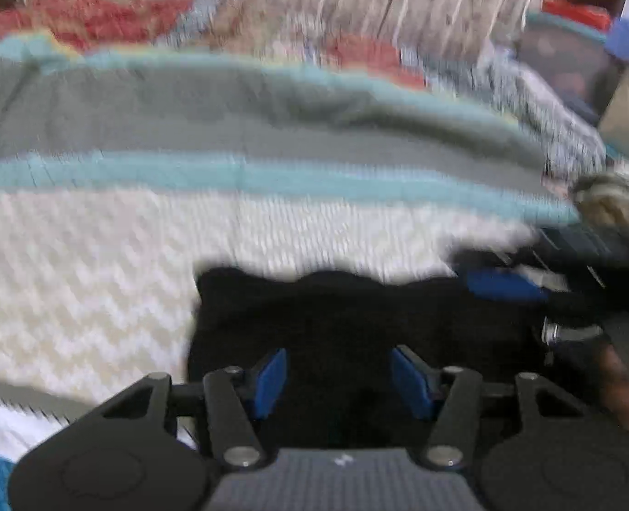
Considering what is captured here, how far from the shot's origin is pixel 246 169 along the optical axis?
0.464 metres

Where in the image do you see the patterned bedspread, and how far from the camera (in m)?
[104, 271], 0.268 m

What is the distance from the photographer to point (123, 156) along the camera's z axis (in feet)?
1.416

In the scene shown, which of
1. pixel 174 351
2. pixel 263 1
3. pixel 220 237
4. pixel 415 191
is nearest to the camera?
pixel 174 351

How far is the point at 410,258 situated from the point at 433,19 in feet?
4.395

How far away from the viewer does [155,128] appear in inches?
19.63

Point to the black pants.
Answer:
(353, 312)

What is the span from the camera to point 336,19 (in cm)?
113.5

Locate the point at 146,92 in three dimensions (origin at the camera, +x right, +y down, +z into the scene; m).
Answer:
(-0.311, -0.299, 0.523)

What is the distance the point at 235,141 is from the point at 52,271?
35.0cm

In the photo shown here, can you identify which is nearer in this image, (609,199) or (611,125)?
(609,199)

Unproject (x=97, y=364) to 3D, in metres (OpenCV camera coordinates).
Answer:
(-0.159, 0.075, 0.204)

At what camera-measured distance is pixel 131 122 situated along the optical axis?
1.621 feet

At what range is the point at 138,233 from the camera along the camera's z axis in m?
0.318

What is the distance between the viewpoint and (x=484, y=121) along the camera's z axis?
0.676 meters

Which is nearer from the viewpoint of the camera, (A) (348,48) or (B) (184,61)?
(B) (184,61)

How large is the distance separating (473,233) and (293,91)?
1.327 feet

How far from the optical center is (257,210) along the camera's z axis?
39.1 cm

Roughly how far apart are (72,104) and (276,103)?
39.5 centimetres
